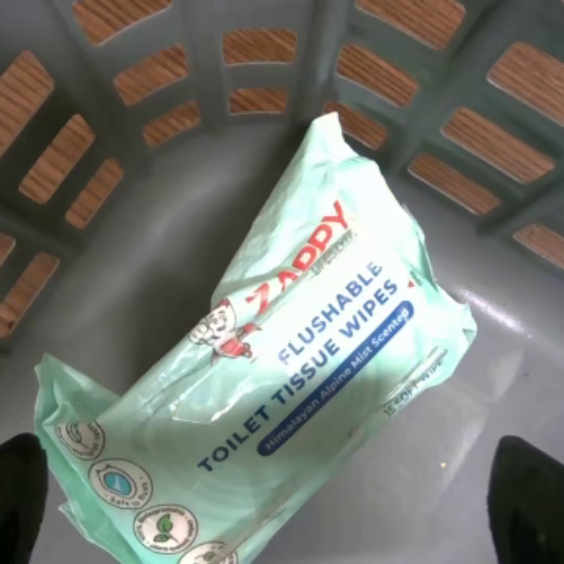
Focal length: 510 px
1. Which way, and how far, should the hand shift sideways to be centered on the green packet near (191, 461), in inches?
left 0.6 inches
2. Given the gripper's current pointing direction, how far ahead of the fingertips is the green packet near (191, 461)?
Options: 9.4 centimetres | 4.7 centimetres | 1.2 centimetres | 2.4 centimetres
1.2 centimetres
